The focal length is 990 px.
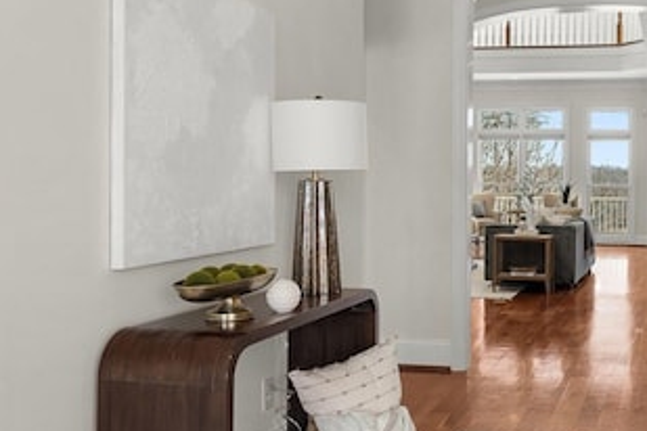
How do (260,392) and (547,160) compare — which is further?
(547,160)

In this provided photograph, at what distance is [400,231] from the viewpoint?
634cm

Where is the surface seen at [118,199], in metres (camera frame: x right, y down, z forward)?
(-0.57, -0.05, 2.87)

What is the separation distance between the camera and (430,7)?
620 centimetres

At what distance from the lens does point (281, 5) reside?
157 inches

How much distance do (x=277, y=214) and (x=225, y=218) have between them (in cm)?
58

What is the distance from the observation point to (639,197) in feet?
51.5

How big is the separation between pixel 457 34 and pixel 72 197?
12.8ft

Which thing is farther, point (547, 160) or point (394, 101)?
point (547, 160)

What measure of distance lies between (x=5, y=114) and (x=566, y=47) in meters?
12.5

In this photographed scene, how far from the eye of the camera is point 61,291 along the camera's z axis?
269 centimetres

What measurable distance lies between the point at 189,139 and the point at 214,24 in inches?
16.6

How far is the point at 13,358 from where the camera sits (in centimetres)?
251

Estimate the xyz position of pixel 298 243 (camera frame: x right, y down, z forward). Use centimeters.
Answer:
(-9, 10, 378)

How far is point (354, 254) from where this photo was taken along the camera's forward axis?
5.09m

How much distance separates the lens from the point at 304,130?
11.9 ft

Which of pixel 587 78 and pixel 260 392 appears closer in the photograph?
pixel 260 392

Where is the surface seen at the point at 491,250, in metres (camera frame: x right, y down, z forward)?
(1.74, 0.36, 10.27)

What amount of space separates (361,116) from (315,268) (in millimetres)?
595

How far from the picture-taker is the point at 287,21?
406 cm

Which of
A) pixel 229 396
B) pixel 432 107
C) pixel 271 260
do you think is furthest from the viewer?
pixel 432 107

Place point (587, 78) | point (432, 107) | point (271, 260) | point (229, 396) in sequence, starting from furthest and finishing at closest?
point (587, 78) > point (432, 107) > point (271, 260) > point (229, 396)

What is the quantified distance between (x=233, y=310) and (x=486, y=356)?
12.9 ft
